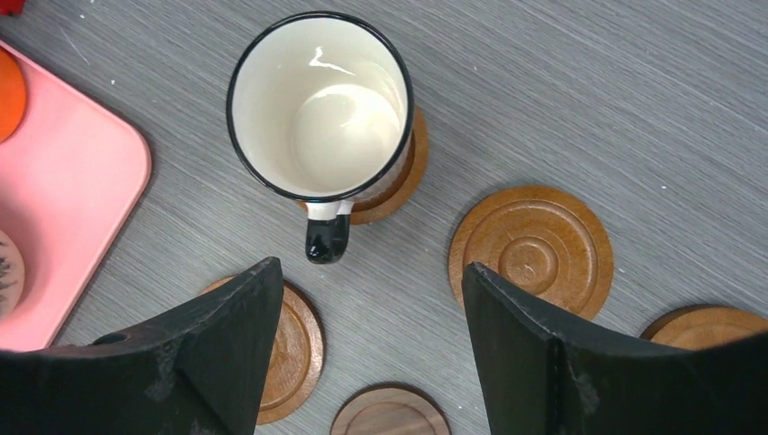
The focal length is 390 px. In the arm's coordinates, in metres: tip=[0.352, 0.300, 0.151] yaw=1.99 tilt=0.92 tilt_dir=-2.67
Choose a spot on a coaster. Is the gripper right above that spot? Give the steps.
Coaster: pixel (532, 233)
Spot straight below the gripper: (386, 255)
Offset right in the image ≈ 0.100 m
Offset up in the image ≈ 0.015 m
Image right, in the arm's axes = (cos(yaw), sin(yaw)) = (cos(1.99), sin(1.99)) = (-0.407, 0.913)
Image up, in the arm's axes = (-sin(yaw), cos(yaw)) = (-0.913, -0.407)
Move = offset right × image right + offset up × image up = 0.100 × (-0.407, 0.913) + 0.015 × (-0.913, -0.407) = (-0.054, 0.085) m
New position = tip + move = (0.352, 0.300) + (-0.054, 0.085) = (0.298, 0.385) m
Distance to move = √((-0.054)² + 0.085²) = 0.101 m
Lined up (within 0.02 m)? 0.101 ≥ 0.02, so no
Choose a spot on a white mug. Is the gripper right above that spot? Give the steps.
White mug: pixel (321, 106)
Spot straight below the gripper: (386, 255)
Offset right in the image ≈ -0.044 m
Offset up in the image ≈ 0.103 m
Image right, in the arm's axes = (cos(yaw), sin(yaw)) = (cos(1.99), sin(1.99)) = (-0.407, 0.913)
Image up, in the arm's axes = (-sin(yaw), cos(yaw)) = (-0.913, -0.407)
Move = offset right × image right + offset up × image up = -0.044 × (-0.407, 0.913) + 0.103 × (-0.913, -0.407) = (-0.076, -0.082) m
New position = tip + move = (0.352, 0.300) + (-0.076, -0.082) = (0.276, 0.218) m
Distance to move = √((-0.076)² + (-0.082)²) = 0.112 m
Lined up (within 0.02 m)? 0.112 ≥ 0.02, so no
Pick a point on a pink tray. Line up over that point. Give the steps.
Pink tray: pixel (75, 153)
Spot straight below the gripper: (386, 255)
Offset right in the image ≈ -0.238 m
Offset up in the image ≈ 0.077 m
Image right, in the arm's axes = (cos(yaw), sin(yaw)) = (cos(1.99), sin(1.99)) = (-0.407, 0.913)
Image up, in the arm's axes = (-sin(yaw), cos(yaw)) = (-0.913, -0.407)
Move = offset right × image right + offset up × image up = -0.238 × (-0.407, 0.913) + 0.077 × (-0.913, -0.407) = (0.027, -0.249) m
New position = tip + move = (0.352, 0.300) + (0.027, -0.249) = (0.379, 0.051) m
Distance to move = √(0.027² + (-0.249)²) = 0.250 m
Lined up already (within 0.02 m)? 0.250 ≥ 0.02, so no
